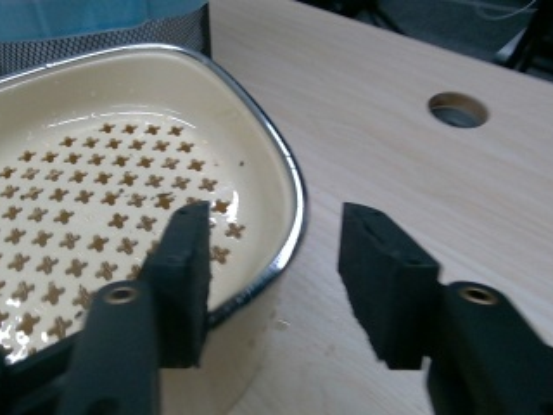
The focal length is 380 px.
Input: Depth to point [552, 225], please.
Output: Depth: 26.8 cm.
Input: distance from camera to point [165, 256]?
Output: Approximately 7.3 cm.
Input: Is point [94, 319] less than 10 cm from the camera? Return a boolean.
Output: True
Input: distance from camera to point [453, 95]?
Output: Roughly 35.6 cm from the viewpoint.
Input: What distance is point [355, 230] from the camera at?
Output: The depth is 9.2 cm.
Input: Which is nearest the camera out of point [534, 47] and point [403, 87]?
Output: Point [403, 87] is in front.
